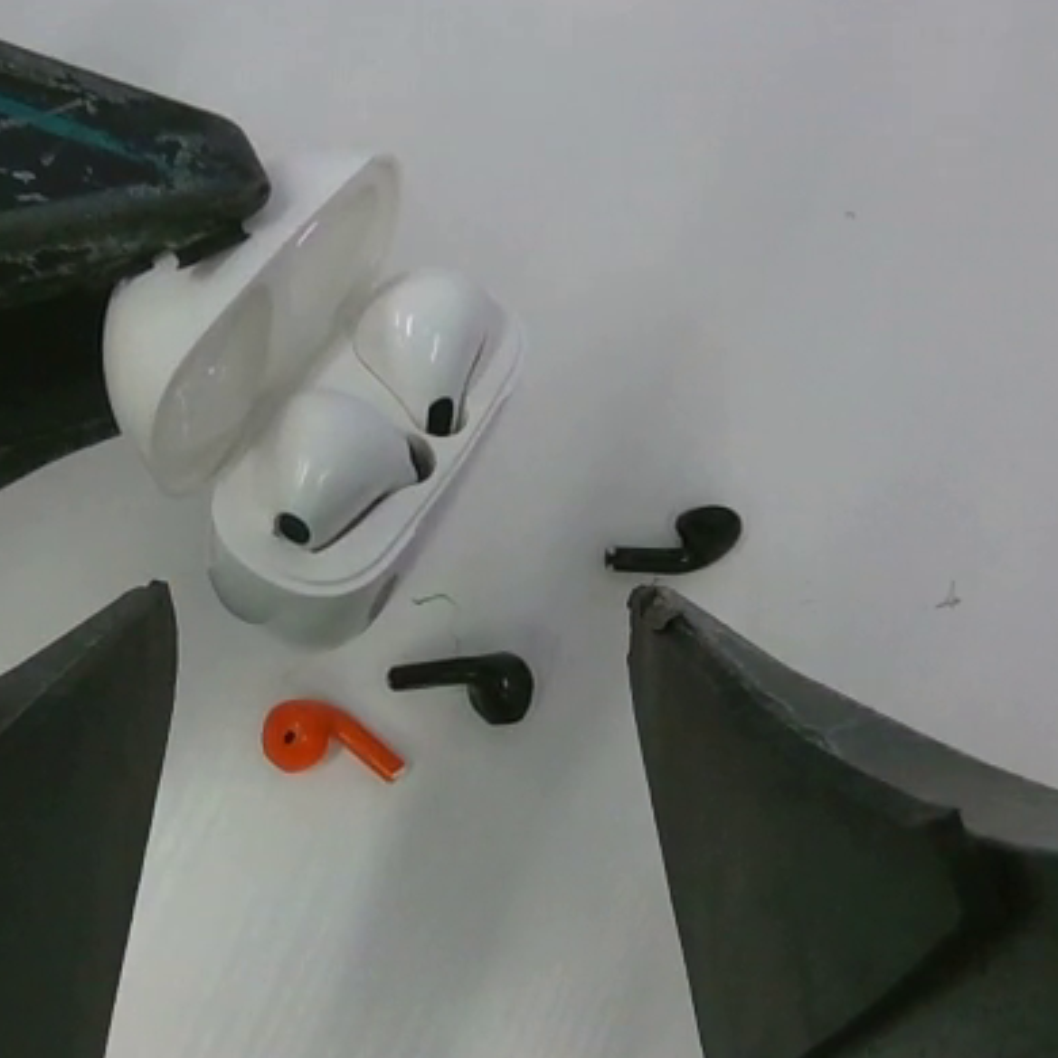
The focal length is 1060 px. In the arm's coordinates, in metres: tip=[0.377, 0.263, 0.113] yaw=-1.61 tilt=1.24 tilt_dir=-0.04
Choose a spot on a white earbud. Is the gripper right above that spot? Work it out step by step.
White earbud: at (424, 335)
Spot straight below the gripper: (401, 605)
Gap right in the picture ~ 0.001 m
Gap up in the picture ~ 0.013 m
Picture right, in the arm's axes = (cos(yaw), sin(yaw)) = (cos(-1.61), sin(-1.61)) = (-0.039, -0.999)
Picture up, in the arm's axes = (-sin(yaw), cos(yaw)) = (0.999, -0.039)
Move = gap right * picture right + gap up * picture up = 0.001 * (-0.039, -0.999) + 0.013 * (0.999, -0.039) = (0.013, -0.002) m
Goal = tip + move = (0.377, 0.263) + (0.013, -0.002) = (0.390, 0.261) m
Length of the move = sqrt(0.013**2 + (-0.002)**2) = 0.013 m
Lined up (within 0.02 m)? 0.013 < 0.02, so yes
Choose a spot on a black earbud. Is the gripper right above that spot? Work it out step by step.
Black earbud: at (706, 530)
Spot straight below the gripper: (401, 605)
Gap right in the picture ~ 0.072 m
Gap up in the picture ~ 0.040 m
Picture right, in the arm's axes = (cos(yaw), sin(yaw)) = (cos(-1.61), sin(-1.61)) = (-0.039, -0.999)
Picture up, in the arm's axes = (-sin(yaw), cos(yaw)) = (0.999, -0.039)
Move = gap right * picture right + gap up * picture up = 0.072 * (-0.039, -0.999) + 0.040 * (0.999, -0.039) = (0.037, -0.073) m
Goal = tip + move = (0.377, 0.263) + (0.037, -0.073) = (0.414, 0.190) m
Length of the move = sqrt(0.037**2 + (-0.073)**2) = 0.082 m
Lined up (within 0.02 m)? 0.082 >= 0.02, so no
